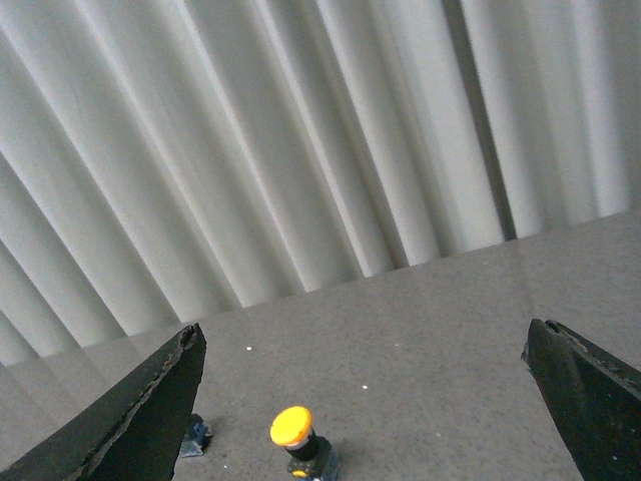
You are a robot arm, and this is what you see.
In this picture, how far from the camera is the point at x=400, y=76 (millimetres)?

about 569 millimetres

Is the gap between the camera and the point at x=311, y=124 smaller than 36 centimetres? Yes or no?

no

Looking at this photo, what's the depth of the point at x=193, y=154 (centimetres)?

about 64.0 centimetres

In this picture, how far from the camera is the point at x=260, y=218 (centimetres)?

about 70.3 centimetres

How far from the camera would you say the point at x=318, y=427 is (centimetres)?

about 41.9 centimetres

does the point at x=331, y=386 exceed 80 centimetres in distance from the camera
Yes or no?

no

